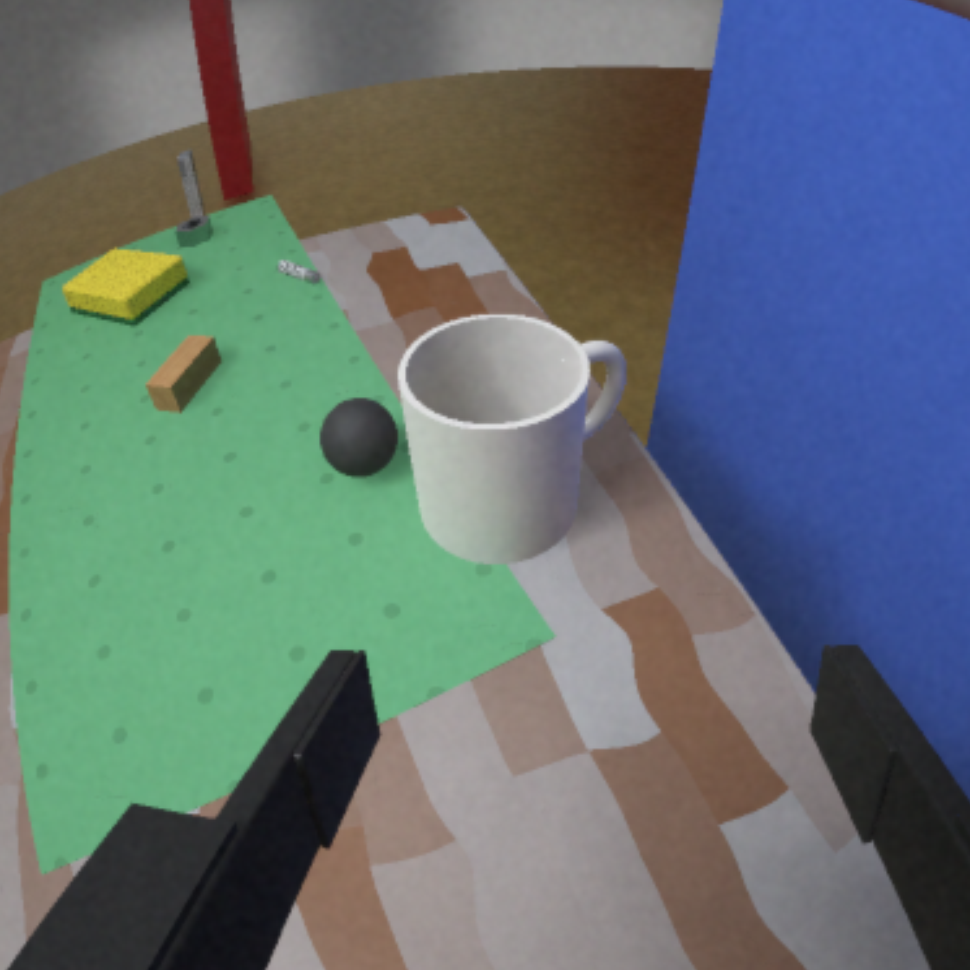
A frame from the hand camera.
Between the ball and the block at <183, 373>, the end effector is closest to the ball.
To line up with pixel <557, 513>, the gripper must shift left.
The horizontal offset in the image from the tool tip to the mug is 4 cm left.
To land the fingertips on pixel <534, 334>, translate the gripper 3 cm left, 5 cm up and 22 cm forward.
